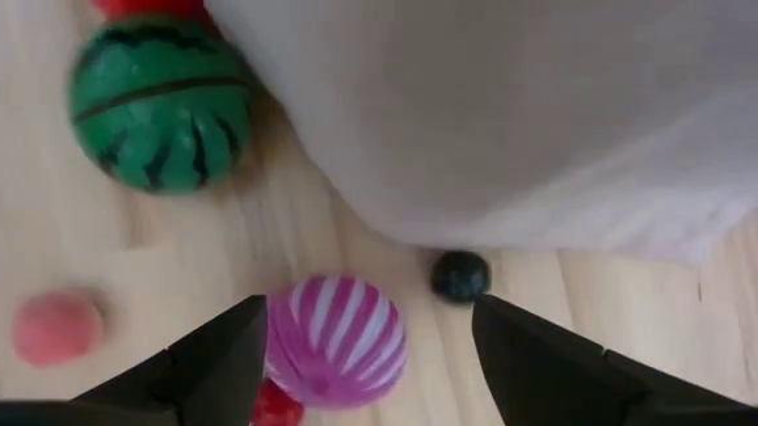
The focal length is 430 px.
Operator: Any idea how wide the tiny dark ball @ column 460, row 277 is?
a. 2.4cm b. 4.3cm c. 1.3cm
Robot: a.
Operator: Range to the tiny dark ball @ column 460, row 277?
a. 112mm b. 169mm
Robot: b.
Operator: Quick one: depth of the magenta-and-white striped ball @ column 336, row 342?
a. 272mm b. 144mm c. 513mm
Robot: b.
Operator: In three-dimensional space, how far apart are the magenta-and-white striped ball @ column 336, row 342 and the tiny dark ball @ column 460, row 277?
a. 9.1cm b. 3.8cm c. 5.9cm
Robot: c.
